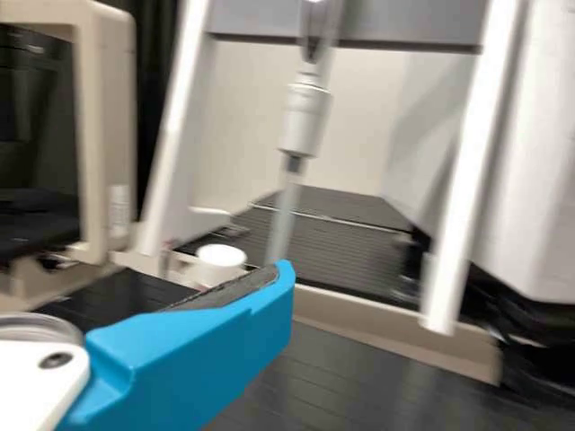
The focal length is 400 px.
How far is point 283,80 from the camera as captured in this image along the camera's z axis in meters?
1.14

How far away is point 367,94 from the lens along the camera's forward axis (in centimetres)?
105.4

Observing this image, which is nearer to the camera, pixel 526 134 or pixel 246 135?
pixel 526 134

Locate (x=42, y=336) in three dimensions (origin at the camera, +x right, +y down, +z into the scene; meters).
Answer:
(-0.138, 0.069, 0.230)

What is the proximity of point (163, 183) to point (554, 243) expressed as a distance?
1.043 feet

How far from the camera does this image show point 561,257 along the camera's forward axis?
261mm

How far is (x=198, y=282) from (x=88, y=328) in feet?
0.31

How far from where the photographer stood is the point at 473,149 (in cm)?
29.2

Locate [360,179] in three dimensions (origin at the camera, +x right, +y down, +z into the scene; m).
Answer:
(0.201, -0.098, 1.107)

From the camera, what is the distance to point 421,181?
1.398ft

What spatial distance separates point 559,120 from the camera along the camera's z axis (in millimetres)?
248

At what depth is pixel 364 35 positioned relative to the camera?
12.97 inches

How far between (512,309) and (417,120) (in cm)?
25.4

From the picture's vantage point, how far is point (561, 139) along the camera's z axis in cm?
24.8

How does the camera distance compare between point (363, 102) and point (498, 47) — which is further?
point (363, 102)

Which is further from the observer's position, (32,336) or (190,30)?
(190,30)

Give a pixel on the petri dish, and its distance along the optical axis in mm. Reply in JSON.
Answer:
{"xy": [37, 326], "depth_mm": 234}

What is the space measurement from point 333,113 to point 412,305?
83.1 centimetres
